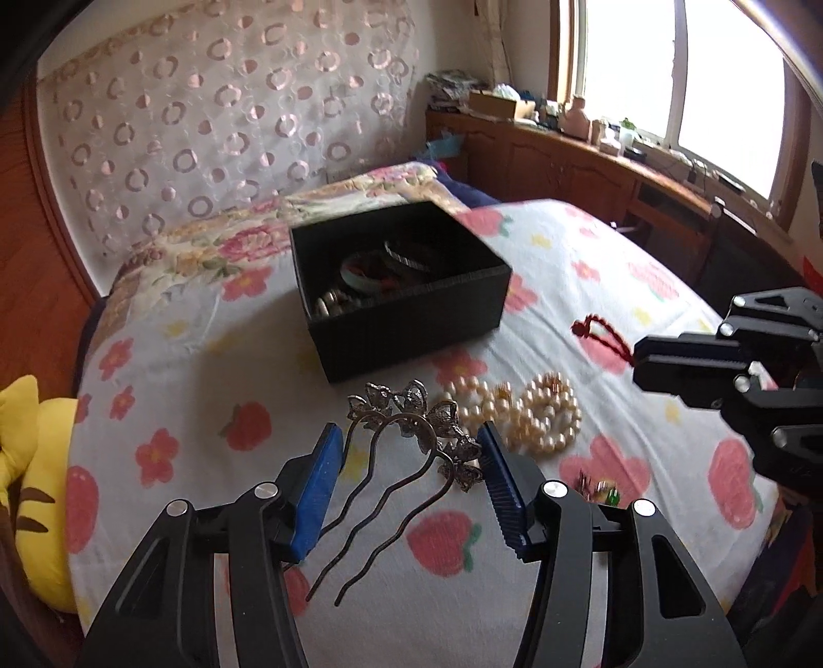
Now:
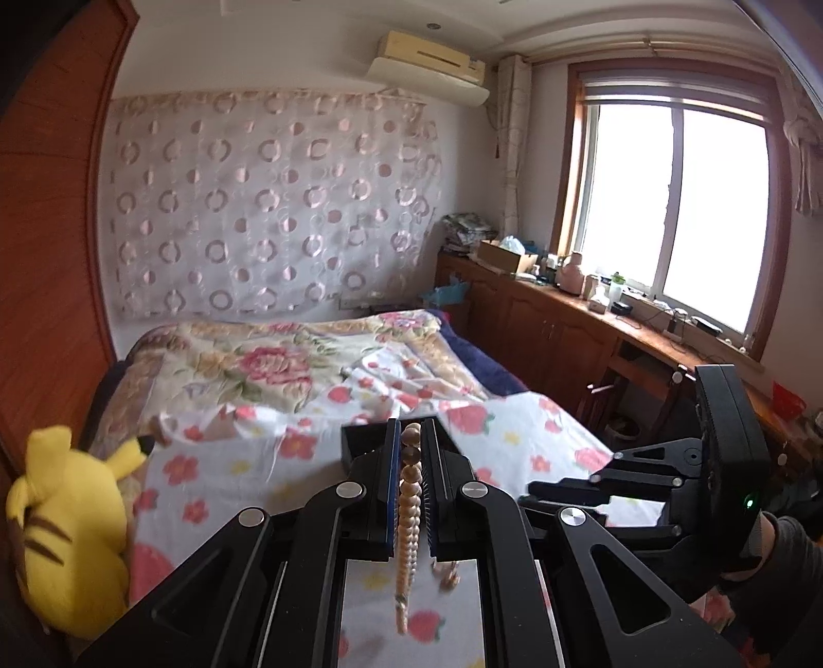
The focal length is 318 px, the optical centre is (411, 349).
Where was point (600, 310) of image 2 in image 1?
[612, 152]
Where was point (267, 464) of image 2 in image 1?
[206, 315]
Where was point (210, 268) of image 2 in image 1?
[182, 179]
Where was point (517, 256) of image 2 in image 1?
[513, 102]
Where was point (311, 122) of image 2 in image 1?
[260, 12]
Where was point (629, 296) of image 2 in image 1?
[642, 144]
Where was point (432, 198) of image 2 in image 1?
[410, 58]
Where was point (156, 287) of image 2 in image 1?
[131, 219]
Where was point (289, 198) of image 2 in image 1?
[252, 87]
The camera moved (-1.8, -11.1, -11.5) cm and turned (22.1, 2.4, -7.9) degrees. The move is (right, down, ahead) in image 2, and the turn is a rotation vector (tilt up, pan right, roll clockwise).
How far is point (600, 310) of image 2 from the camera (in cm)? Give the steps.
In image 1: (612, 152)
Lens distortion: too large to triangulate
Depth ≈ 138.5 cm
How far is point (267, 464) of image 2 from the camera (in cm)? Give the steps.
In image 1: (206, 315)
Lens distortion: too large to triangulate
Depth ≈ 35.8 cm
